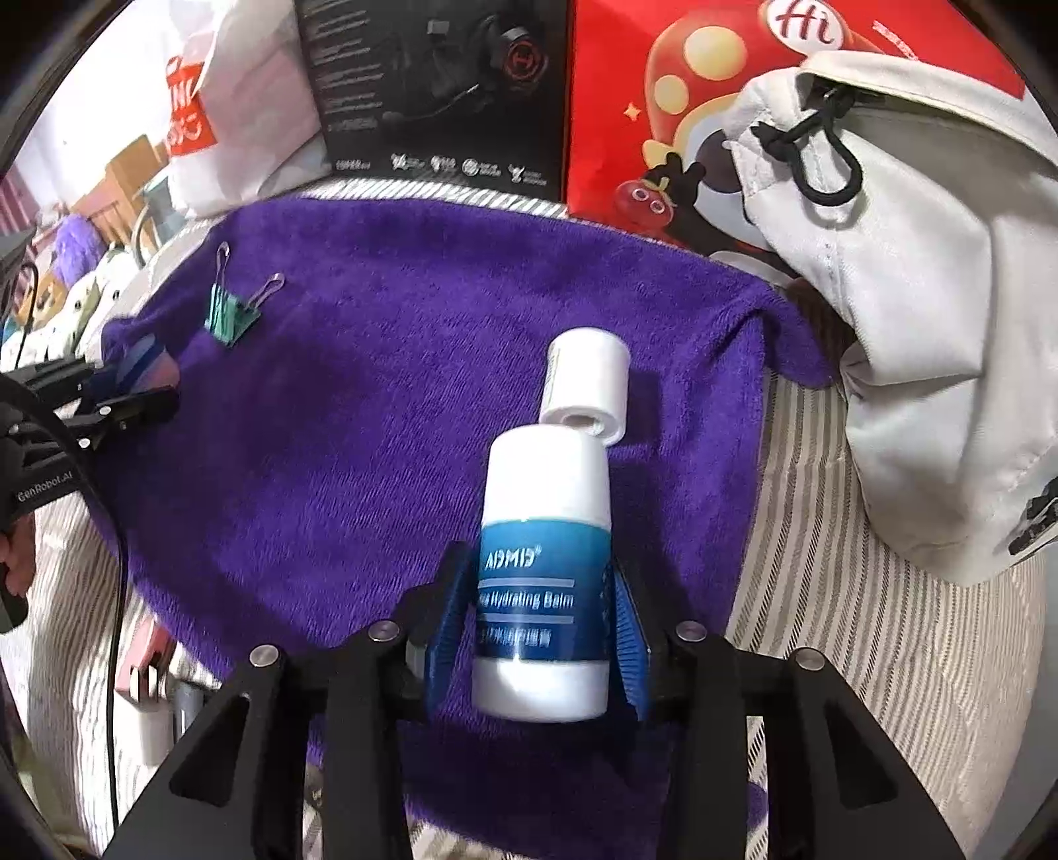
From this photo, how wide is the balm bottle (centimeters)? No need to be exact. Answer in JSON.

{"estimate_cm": 3}

